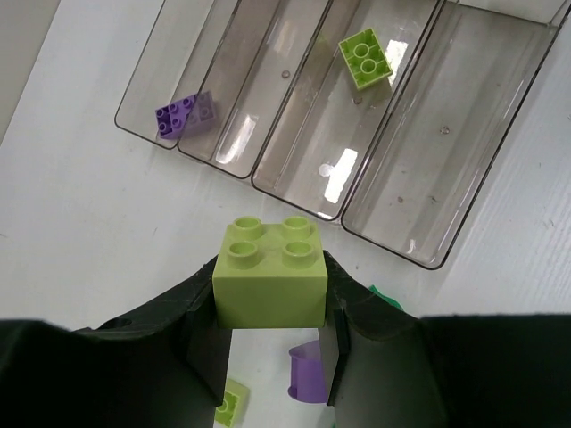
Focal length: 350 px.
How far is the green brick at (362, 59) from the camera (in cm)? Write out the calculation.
Physical size ≈ 3.2 cm
Endpoints: (348, 66), (383, 50)
Apparent size = sqrt((383 - 348)^2 + (66 - 50)^2) = 38 px
Distance from the camera = focal length * physical size / apparent size = 350 * 3.2 / 38 = 29.5 cm
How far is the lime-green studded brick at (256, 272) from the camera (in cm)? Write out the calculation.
Physical size ≈ 3.1 cm
Endpoints: (214, 272), (326, 272)
Apparent size = 326 - 214 = 112 px
Distance from the camera = focal length * physical size / apparent size = 350 * 3.1 / 112 = 9.7 cm
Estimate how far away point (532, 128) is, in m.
0.281
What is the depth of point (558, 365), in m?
0.031
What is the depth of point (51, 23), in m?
0.440
